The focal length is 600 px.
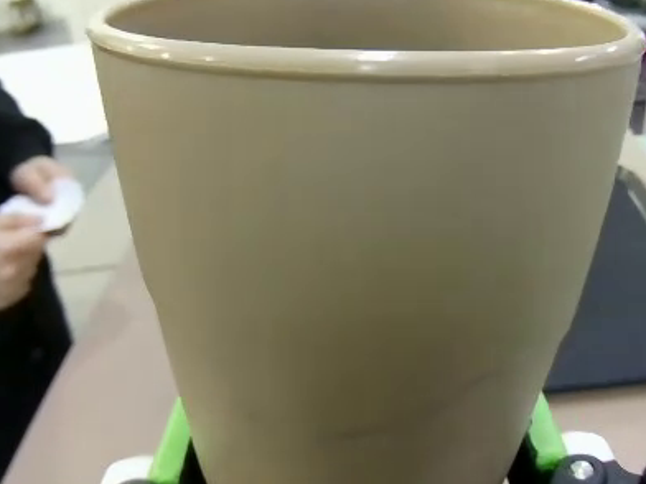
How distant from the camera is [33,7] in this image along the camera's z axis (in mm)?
4490

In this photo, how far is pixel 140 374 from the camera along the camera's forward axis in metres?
0.446

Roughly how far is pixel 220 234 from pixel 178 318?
2.0 cm

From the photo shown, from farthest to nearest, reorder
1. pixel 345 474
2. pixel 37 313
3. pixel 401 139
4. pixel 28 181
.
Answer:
1. pixel 37 313
2. pixel 28 181
3. pixel 345 474
4. pixel 401 139

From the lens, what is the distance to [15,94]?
41.64 inches

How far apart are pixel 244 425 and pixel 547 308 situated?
4.6cm

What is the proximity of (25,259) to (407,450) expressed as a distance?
49.8 cm

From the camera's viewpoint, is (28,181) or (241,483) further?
(28,181)

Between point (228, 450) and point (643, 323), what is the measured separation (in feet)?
1.471

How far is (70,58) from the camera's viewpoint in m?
1.241

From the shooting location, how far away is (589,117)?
60 millimetres

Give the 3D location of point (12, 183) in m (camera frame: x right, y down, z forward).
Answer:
(-0.331, -0.058, 0.580)

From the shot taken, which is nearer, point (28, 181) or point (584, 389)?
point (584, 389)

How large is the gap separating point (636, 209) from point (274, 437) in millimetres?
599

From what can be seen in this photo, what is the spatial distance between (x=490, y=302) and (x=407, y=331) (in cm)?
1.0

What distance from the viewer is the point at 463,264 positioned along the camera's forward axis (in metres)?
0.064

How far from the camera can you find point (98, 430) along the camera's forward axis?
401 millimetres

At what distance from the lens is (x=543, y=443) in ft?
0.352

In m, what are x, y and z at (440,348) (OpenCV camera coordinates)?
(0.014, 0.013, 0.071)

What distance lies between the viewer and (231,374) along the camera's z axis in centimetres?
7.9

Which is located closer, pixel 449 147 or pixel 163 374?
pixel 449 147

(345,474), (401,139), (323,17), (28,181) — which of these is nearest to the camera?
(401,139)

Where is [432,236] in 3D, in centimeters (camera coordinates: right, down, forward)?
(1.1, -0.1, 6.1)
